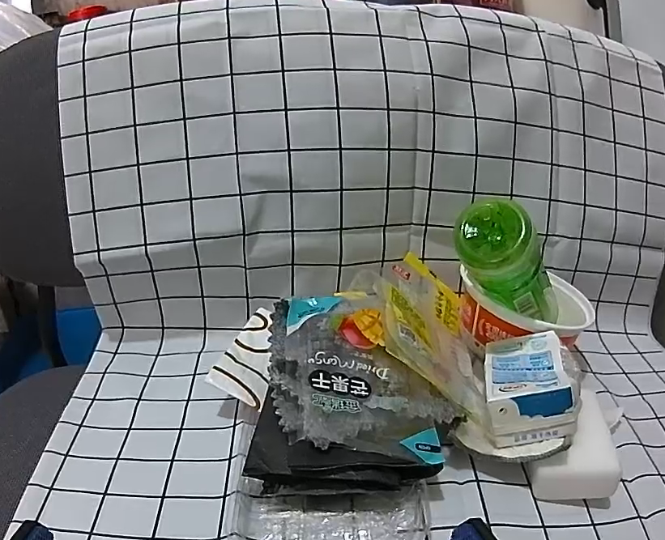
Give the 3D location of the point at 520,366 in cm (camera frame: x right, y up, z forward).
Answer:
(15.6, -7.1, 38.5)

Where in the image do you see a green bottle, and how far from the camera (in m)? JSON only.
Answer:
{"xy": [502, 265], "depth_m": 0.362}

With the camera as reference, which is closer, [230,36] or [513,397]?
[513,397]

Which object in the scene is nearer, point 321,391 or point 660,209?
point 321,391

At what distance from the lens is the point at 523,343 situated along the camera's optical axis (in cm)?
40.9

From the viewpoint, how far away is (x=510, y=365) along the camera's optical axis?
1.272ft

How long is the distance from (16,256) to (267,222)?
0.260 meters

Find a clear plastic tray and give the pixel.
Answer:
[332, 532]

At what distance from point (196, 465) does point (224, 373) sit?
8.0 centimetres

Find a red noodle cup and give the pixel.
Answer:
(567, 325)

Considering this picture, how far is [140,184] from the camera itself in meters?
0.446

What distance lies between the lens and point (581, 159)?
50.5 centimetres

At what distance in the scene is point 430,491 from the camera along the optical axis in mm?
320

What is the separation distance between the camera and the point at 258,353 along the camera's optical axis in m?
0.443

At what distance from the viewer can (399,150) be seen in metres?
0.476

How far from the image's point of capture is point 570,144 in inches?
19.74

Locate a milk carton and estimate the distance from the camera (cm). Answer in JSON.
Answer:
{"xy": [530, 391], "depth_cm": 32.7}

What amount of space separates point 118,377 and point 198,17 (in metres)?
0.370

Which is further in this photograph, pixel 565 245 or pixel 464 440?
pixel 565 245

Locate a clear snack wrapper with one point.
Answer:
(351, 395)

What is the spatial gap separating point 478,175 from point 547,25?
0.717 feet

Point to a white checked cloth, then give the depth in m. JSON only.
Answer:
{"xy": [164, 501], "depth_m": 0.317}

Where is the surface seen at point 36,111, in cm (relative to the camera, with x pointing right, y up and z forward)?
(-27.7, 17.4, 41.6)
